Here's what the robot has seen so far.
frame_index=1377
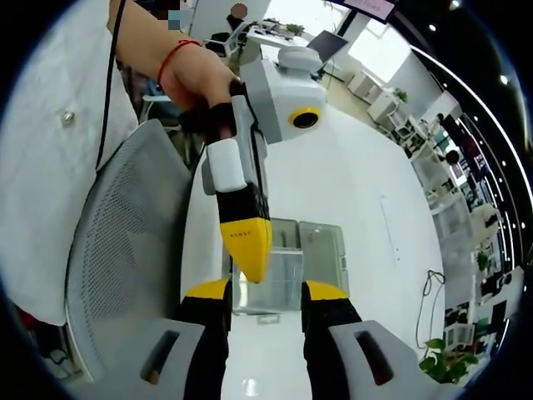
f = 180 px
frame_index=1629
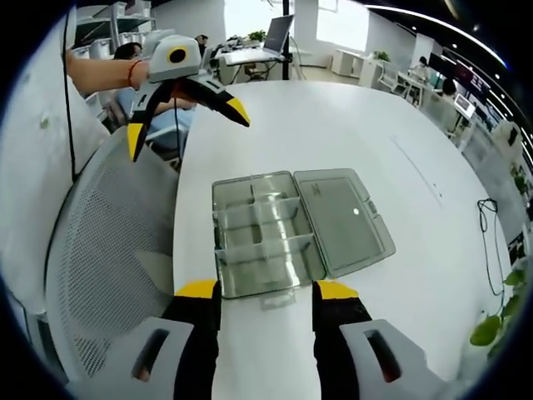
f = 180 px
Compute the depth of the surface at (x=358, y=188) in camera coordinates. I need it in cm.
roughly 26.1 centimeters
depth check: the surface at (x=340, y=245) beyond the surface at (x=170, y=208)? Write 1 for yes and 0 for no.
0
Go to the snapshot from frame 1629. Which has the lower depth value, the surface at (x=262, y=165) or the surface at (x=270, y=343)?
the surface at (x=270, y=343)
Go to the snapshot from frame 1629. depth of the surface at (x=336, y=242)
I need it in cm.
roughly 21.3 centimeters
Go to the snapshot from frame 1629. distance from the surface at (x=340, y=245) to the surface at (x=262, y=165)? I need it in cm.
roughly 20.4 centimeters
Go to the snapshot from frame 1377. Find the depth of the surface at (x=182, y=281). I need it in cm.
roughly 24.7 centimeters
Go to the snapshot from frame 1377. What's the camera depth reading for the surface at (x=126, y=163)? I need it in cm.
roughly 17.4 centimeters
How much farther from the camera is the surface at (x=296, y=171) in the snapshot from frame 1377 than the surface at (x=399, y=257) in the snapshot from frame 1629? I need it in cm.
22.0 centimeters
